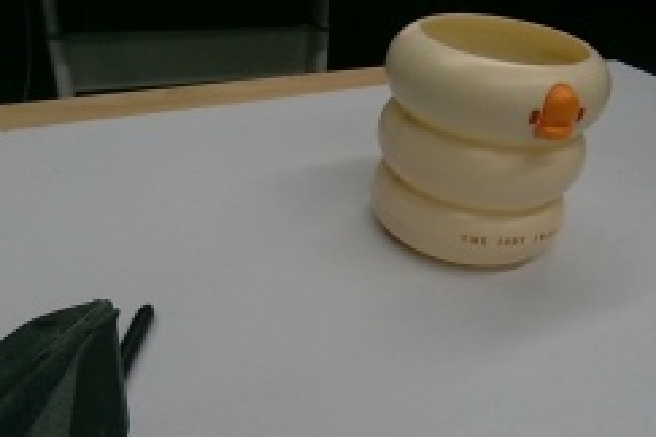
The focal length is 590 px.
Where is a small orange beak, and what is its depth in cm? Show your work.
Pixel: (554, 109)
Endpoints: (545, 136), (574, 90)
Apparent size = √((574 − 545)² + (136 − 90)²) = 54 px
Actual size ≈ 2.1 cm
Distance = focal length × actual size ÷ apparent size = 590 × 2.1 ÷ 54 = 22.9 cm
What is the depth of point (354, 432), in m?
0.208
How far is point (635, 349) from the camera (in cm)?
25.9
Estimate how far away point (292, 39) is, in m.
1.749
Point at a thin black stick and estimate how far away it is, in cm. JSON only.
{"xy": [139, 333], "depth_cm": 23.3}
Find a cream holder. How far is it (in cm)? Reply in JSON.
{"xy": [492, 136], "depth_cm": 24.6}
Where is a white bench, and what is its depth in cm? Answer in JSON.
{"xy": [314, 379], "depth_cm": 22.7}
